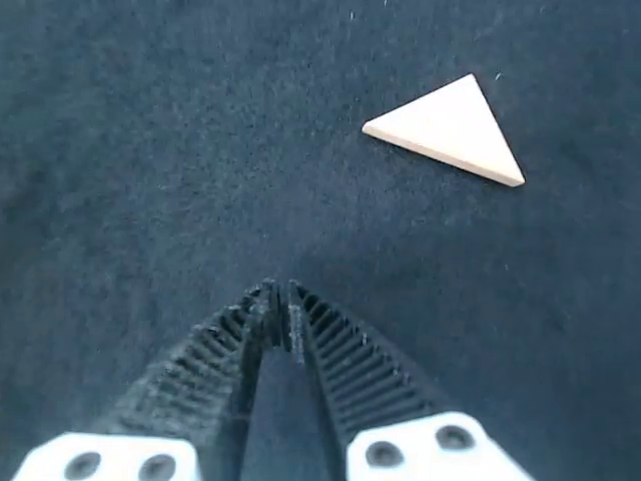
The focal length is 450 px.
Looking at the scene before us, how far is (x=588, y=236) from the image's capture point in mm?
142

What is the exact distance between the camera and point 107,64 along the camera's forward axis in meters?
0.136

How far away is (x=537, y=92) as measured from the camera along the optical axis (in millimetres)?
141

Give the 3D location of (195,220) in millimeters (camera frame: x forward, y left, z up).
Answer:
(137, 36, 4)

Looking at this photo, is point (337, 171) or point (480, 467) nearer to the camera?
point (480, 467)

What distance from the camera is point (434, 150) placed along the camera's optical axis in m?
0.135

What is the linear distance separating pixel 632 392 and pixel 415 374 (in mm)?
97

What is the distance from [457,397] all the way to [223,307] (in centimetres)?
7.7

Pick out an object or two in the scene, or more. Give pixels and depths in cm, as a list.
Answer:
- pale cream triangle (451, 131): 13.5 cm

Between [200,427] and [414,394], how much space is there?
4.0cm

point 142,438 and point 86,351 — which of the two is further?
point 86,351

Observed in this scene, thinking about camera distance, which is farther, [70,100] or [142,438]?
[70,100]

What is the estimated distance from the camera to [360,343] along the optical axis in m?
0.103

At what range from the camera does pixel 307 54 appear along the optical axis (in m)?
0.138

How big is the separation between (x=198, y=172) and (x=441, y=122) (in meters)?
0.074

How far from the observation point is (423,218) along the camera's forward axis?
139 mm

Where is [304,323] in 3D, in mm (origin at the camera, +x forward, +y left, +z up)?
(111, 2, -22)

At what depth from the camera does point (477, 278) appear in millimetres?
140
